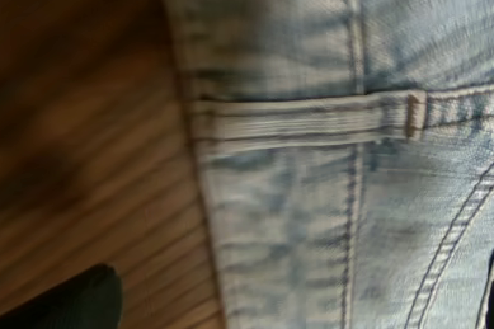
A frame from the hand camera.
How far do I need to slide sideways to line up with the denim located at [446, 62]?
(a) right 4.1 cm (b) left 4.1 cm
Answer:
a
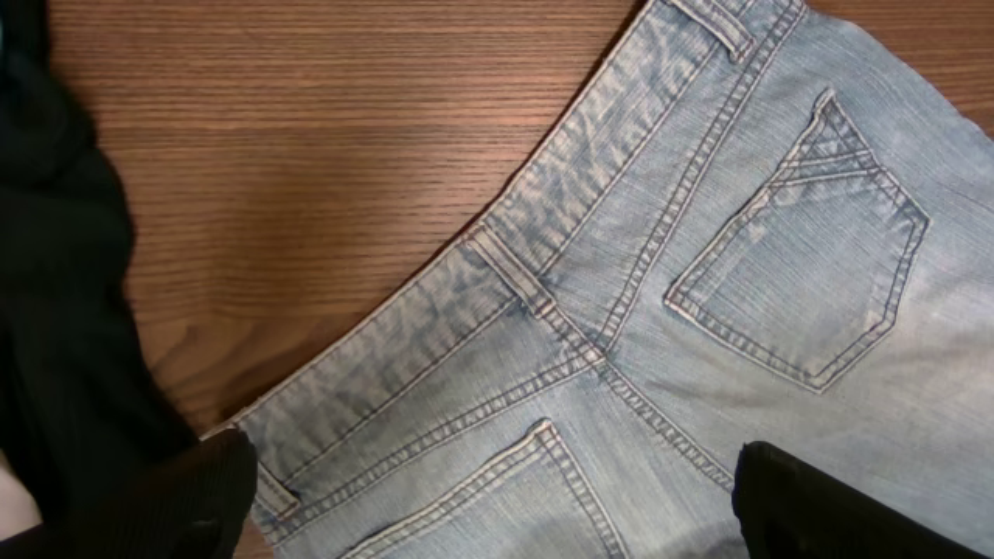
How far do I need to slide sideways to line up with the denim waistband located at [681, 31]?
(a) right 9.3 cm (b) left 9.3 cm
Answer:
a
